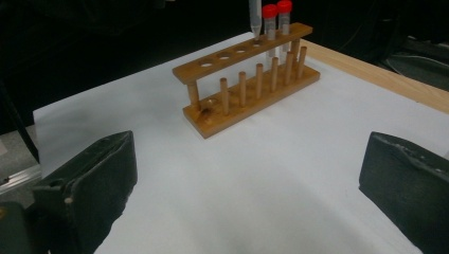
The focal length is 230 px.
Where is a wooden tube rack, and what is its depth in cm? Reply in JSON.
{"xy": [214, 112], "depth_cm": 34.5}
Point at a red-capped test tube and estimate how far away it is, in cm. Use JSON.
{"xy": [268, 23], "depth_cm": 33.5}
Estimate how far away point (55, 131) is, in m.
0.363
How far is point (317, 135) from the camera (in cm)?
31.5
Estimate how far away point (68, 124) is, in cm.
37.4
